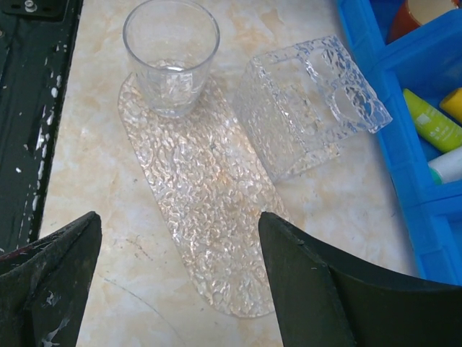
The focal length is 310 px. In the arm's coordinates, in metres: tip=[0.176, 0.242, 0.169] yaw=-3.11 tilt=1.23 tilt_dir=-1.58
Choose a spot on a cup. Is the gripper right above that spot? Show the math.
Cup: pixel (171, 30)
Going straight down, the gripper lands at: (166, 255)
Offset right in the picture ≈ -0.004 m
Offset up in the picture ≈ 0.211 m
Picture right, in the arm's axes = (cos(yaw), sin(yaw)) = (cos(-3.11), sin(-3.11)) = (-1.000, -0.032)
Picture up, in the arm's axes = (-sin(yaw), cos(yaw)) = (0.032, -1.000)
Move = offset right × picture right + offset up × picture up = -0.004 × (-1.000, -0.032) + 0.211 × (0.032, -1.000) = (0.011, -0.211) m
New position = tip + move = (0.176, 0.242) + (0.011, -0.211) = (0.187, 0.031) m
Distance to move = √(0.011² + (-0.211)²) = 0.211 m
Lined up (within 0.02 m)? 0.211 ≥ 0.02, so no
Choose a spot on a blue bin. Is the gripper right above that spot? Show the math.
Blue bin: pixel (439, 59)
Going straight down, the gripper lands at: (166, 255)
Offset right in the picture ≈ 0.262 m
Offset up in the picture ≈ 0.184 m
Picture right, in the arm's axes = (cos(yaw), sin(yaw)) = (cos(-3.11), sin(-3.11)) = (-1.000, -0.032)
Picture up, in the arm's axes = (-sin(yaw), cos(yaw)) = (0.032, -1.000)
Move = offset right × picture right + offset up × picture up = 0.262 × (-1.000, -0.032) + 0.184 × (0.032, -1.000) = (-0.256, -0.192) m
New position = tip + move = (0.176, 0.242) + (-0.256, -0.192) = (-0.080, 0.050) m
Distance to move = √((-0.256)² + (-0.192)²) = 0.320 m
Lined up (within 0.02 m)? 0.320 ≥ 0.02, so no
